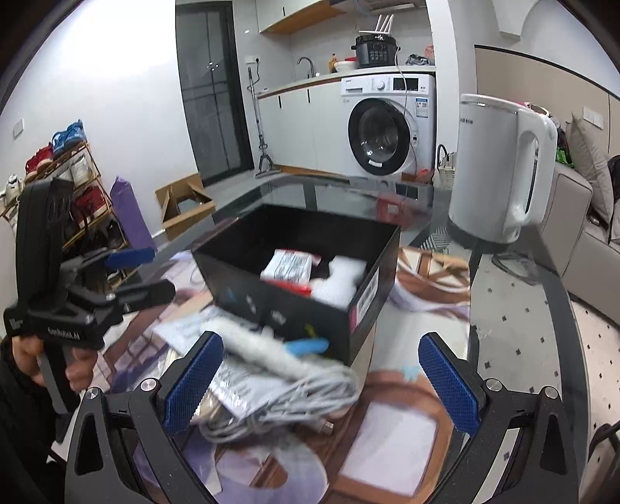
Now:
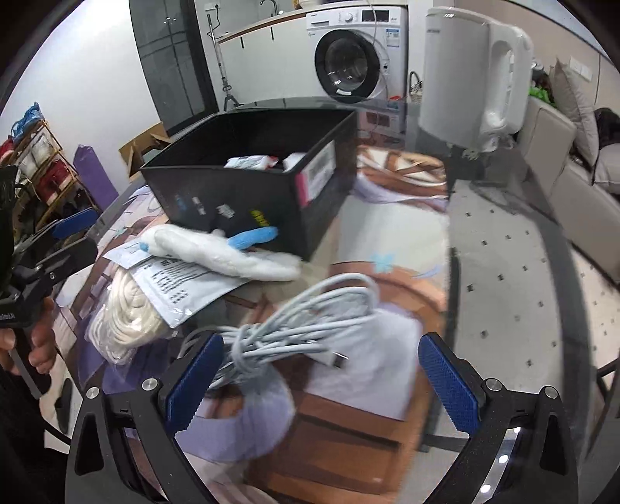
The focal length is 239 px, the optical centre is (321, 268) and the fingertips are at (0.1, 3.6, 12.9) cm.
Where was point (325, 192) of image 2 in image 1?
[368, 311]
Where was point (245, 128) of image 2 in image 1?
[293, 224]
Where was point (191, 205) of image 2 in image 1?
[243, 302]
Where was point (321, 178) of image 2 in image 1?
[367, 303]
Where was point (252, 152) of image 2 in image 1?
[297, 247]
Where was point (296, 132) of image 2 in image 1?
[341, 237]
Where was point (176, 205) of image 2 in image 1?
[226, 294]
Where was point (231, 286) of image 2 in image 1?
[287, 386]
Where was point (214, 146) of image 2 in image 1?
[262, 235]
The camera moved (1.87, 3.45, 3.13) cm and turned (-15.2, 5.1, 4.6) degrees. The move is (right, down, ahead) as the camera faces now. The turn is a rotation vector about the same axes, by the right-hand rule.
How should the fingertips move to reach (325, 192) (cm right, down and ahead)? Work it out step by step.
Match in image 1: (368, 311)
Lens distortion: too large to triangulate
Depth: about 15.9 cm
Right of the camera: about 0.3 cm
Down from the camera: about -5.3 cm
Offset = (right, down, depth) - fingertips = (0.3, -5.3, 15.9) - (0.1, 3.6, 12.9) = (0.2, -8.9, 3.0) cm
Between the fingers? no
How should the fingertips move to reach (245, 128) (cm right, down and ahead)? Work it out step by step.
Match in image 1: (293, 224)
Lens distortion: too large to triangulate
Depth: about 22.6 cm
Right of the camera: about -8.7 cm
Down from the camera: about -16.0 cm
Offset = (right, down, depth) - fingertips = (-8.7, -16.0, 22.6) - (0.1, 3.6, 12.9) = (-8.8, -19.6, 9.7) cm
Between the fingers? no
